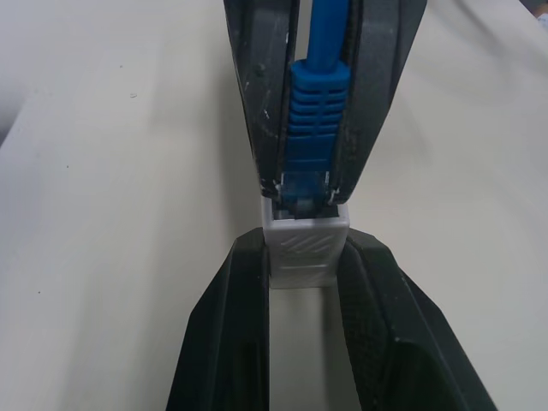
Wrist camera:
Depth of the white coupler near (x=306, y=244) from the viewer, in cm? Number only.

8.1

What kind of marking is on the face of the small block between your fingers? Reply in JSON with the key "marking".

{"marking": "diagonal stripes"}

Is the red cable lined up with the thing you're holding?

The cable is blue, not red.

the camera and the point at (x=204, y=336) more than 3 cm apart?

Yes

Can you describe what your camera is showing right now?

Two dark fingers at the bottom hold a small whitish block over a pale surface, while another pair of dark jaws at the top grips a blue cable plug at the block's opening.

